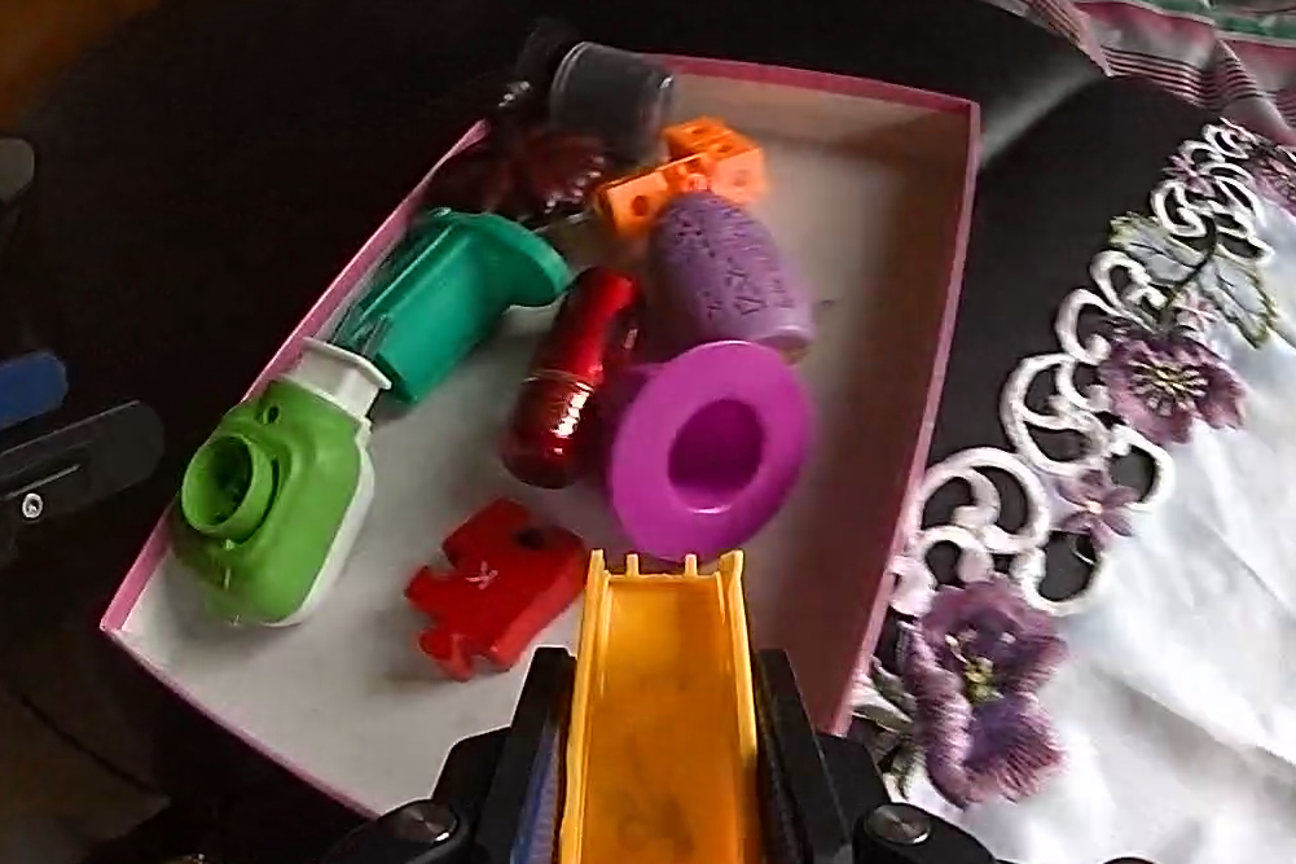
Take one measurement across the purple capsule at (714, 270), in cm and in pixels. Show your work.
Real size ≈ 4.5 cm
Opposite edges: (652, 264), (798, 280)
Size in the image = √((798 - 652)² + (280 - 264)²) = 147 px
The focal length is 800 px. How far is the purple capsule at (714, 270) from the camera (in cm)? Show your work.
Depth = focal length · real size / size in the image = 800 · 4.5 / 147 = 24.5 cm
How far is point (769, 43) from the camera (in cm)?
38.0
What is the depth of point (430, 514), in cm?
22.6
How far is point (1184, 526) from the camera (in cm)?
20.3
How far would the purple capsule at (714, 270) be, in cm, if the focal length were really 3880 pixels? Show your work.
Depth = focal length · real size / size in the image = 3880 · 4.5 / 147 = 118.8 cm
